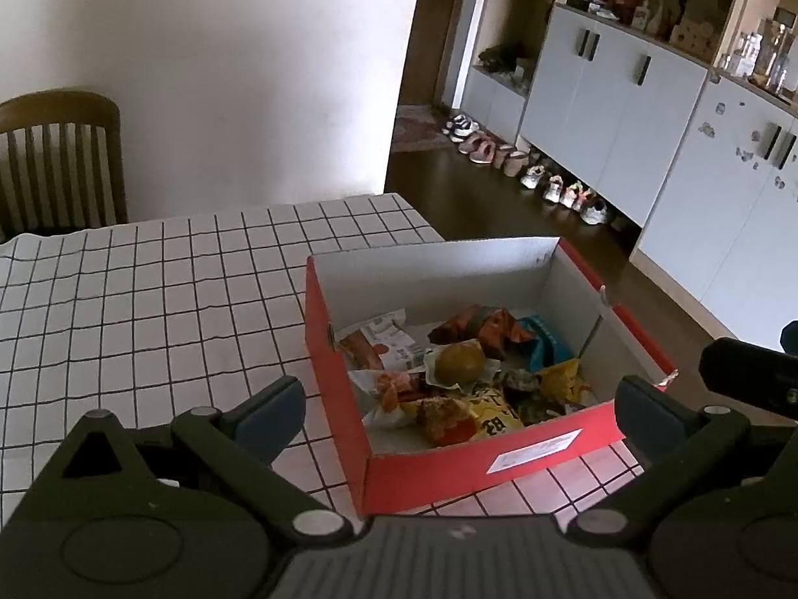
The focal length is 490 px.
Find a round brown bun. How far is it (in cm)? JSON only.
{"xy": [460, 363], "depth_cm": 40.7}
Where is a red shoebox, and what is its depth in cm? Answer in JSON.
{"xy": [392, 468], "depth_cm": 29.0}
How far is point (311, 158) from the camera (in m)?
1.33
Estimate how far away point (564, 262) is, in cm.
52.9
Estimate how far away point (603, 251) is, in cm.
225.2
